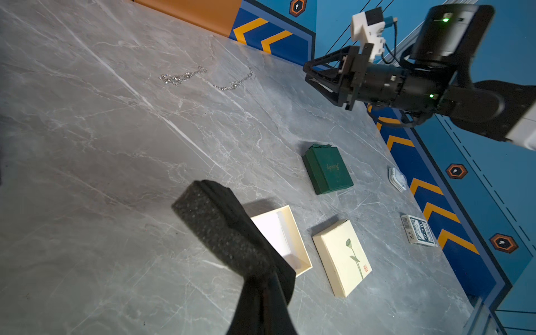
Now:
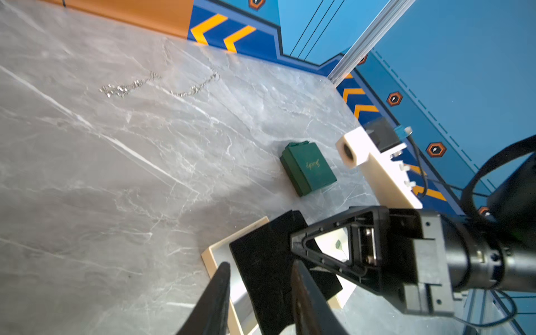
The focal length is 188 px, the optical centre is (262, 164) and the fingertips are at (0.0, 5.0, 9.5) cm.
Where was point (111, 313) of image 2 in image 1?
[162, 258]
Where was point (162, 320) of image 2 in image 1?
[198, 272]
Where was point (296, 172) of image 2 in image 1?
[317, 172]
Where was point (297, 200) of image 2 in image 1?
[314, 197]
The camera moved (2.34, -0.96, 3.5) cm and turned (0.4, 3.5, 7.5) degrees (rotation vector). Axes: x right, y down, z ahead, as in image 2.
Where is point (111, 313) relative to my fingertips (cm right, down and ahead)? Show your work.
In image 1: (162, 258)
Lens distortion: small
Corrected for the turn = (162, 258) rotated by (-0.4, -3.5, -7.5) degrees = (160, 276)
Shift in x = 160 − 111 = 49 px
Pixels from centre = 160 − 262 = -102 px
Depth = (focal length × move right − pixels from centre × move ahead) ÷ shift = (188 × 2.34 − (-102) × 3.5) ÷ 49 = (439.92 − (-357)) ÷ 49 = 796.92 ÷ 49 = 16.3 cm
Right of the camera ≈ -13.1 cm
Down from the camera ≈ 12.1 cm
From the fingertips = (right, down, depth) − fingertips = (-13.1, 12.1, 16.3) − (0.0, 5.0, 9.5) = (-13.1, 7.1, 6.8) cm
Would the fingertips close on that exact spot? no
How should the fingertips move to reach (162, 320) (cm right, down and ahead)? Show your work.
In image 1: (198, 272)
Lens distortion: small
Corrected for the turn = (198, 272) rotated by (-0.4, -3.5, -7.5) degrees = (200, 284)
Shift in x = 200 − 162 = 38 px
Pixels from centre = 200 − 262 = -62 px
Depth = (focal length × move right − pixels from centre × move ahead) ÷ shift = (188 × 2.34 − (-62) × 3.5) ÷ 38 = (439.92 − (-217)) ÷ 38 = 656.92 ÷ 38 = 17.3 cm
Right of the camera ≈ -9.2 cm
Down from the camera ≈ 13.5 cm
From the fingertips = (right, down, depth) − fingertips = (-9.2, 13.5, 17.3) − (0.0, 5.0, 9.5) = (-9.2, 8.5, 7.8) cm
Would the fingertips close on that exact spot? no
